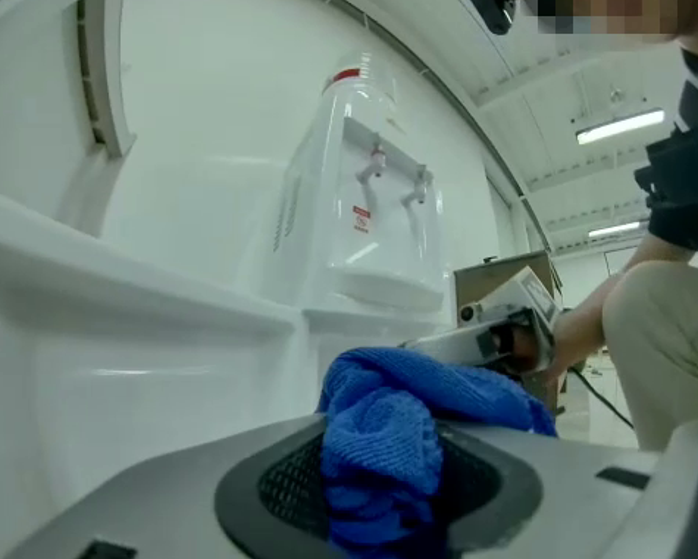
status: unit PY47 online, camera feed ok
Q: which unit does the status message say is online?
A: unit PY47
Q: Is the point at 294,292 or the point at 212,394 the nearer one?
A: point at 212,394
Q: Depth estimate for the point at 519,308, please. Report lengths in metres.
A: 0.164
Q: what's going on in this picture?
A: someone is crouching on the right with a hand on a handheld device, next to a bunched-up blue cloth, with a white water dispenser against the wall behind.
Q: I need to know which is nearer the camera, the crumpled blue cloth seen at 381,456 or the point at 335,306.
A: crumpled blue cloth seen at 381,456
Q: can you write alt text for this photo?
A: a low wide-angle view of a blue cloth in front of a white water dispenser, with a person crouching at the right.
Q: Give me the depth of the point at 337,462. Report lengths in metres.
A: 0.066
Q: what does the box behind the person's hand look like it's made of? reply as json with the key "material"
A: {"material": "cardboard"}
